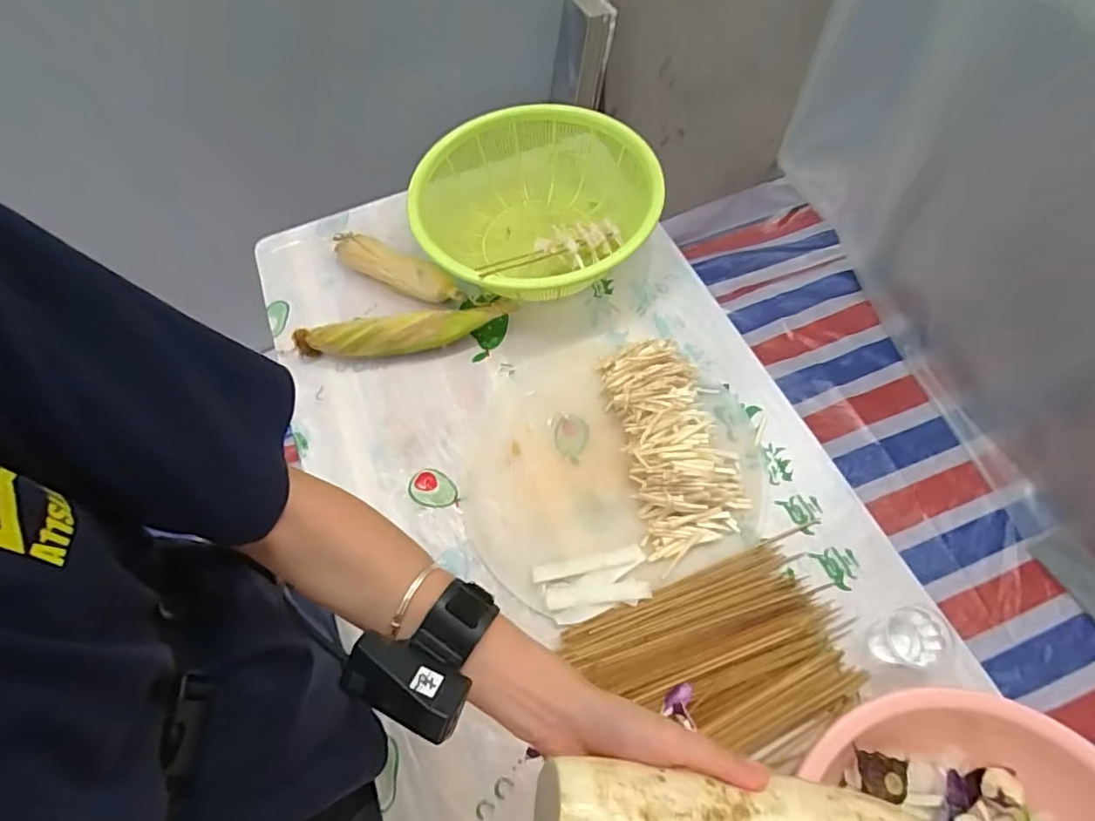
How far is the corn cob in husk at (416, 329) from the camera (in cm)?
71.1
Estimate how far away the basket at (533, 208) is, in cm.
75.6
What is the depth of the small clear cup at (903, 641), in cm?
53.1
